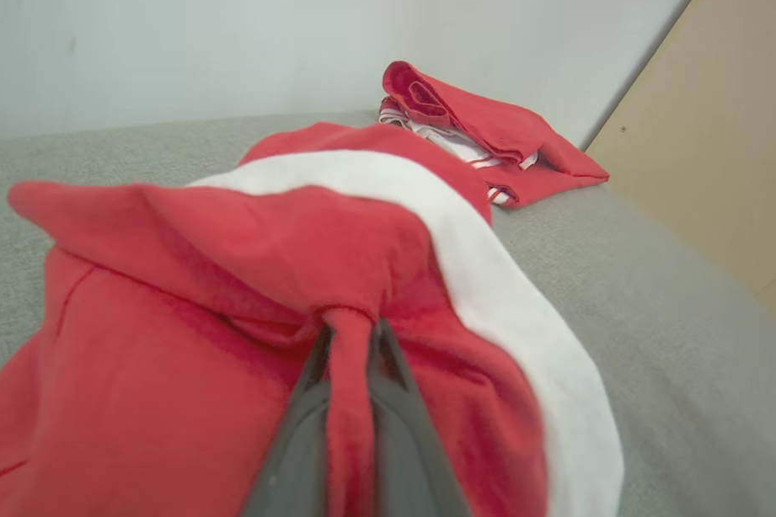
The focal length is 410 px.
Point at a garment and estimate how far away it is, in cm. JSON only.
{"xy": [511, 134], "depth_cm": 34.6}
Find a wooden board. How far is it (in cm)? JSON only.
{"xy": [742, 136], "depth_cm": 89.6}
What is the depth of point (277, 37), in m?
0.440
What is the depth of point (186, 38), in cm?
38.6
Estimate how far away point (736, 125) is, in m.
0.902
